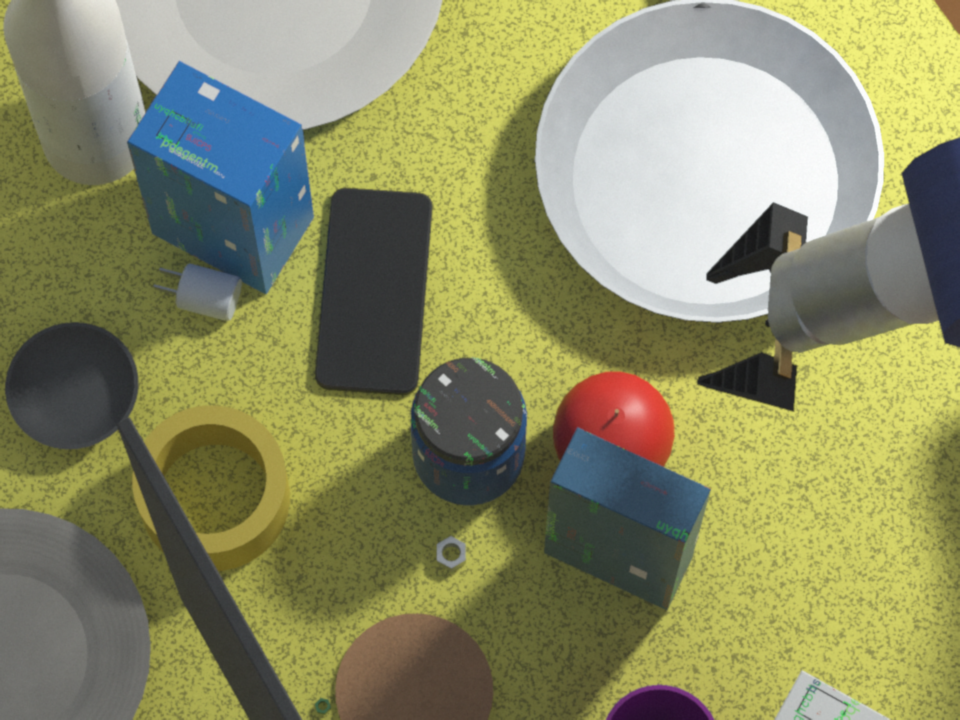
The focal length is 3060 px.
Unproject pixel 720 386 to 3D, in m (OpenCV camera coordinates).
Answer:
(0.146, 0.016, 1.858)

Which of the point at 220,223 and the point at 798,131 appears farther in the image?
the point at 798,131

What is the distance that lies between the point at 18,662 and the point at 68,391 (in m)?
0.191

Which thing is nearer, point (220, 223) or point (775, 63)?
point (220, 223)

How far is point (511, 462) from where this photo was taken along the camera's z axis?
2015mm

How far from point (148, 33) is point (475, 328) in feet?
1.041

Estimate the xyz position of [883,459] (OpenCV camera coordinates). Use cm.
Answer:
(27.5, 6.8, 208.6)

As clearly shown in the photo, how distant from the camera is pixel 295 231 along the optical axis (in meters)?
2.109

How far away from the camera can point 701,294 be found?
2.119 metres

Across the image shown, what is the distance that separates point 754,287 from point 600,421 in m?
0.177

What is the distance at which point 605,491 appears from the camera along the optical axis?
6.225ft

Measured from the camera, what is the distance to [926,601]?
2055 millimetres

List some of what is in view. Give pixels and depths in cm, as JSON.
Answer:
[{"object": "jar", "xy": [468, 431], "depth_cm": 198.3}, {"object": "box", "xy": [222, 176], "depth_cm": 196.8}]

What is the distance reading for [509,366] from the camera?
6.911 feet

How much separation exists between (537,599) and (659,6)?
0.427 meters

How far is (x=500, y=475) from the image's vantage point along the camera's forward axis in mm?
2023

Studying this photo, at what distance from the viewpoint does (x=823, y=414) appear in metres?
2.096
